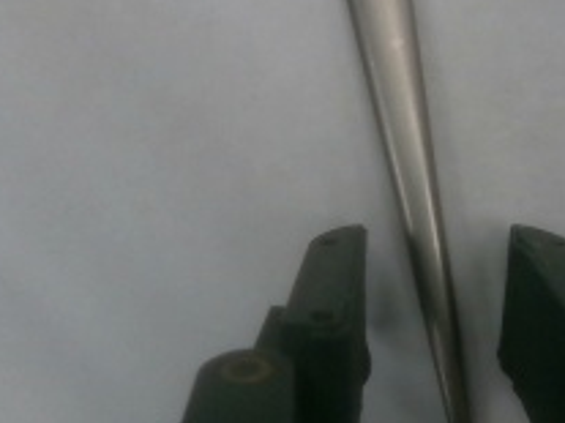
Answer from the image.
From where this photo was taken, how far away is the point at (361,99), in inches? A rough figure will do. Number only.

4

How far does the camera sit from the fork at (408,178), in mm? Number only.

109

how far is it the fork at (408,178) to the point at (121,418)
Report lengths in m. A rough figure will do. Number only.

0.08

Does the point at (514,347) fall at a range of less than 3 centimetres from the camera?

No

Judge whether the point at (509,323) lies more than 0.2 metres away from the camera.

No

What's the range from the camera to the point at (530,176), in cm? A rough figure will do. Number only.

10

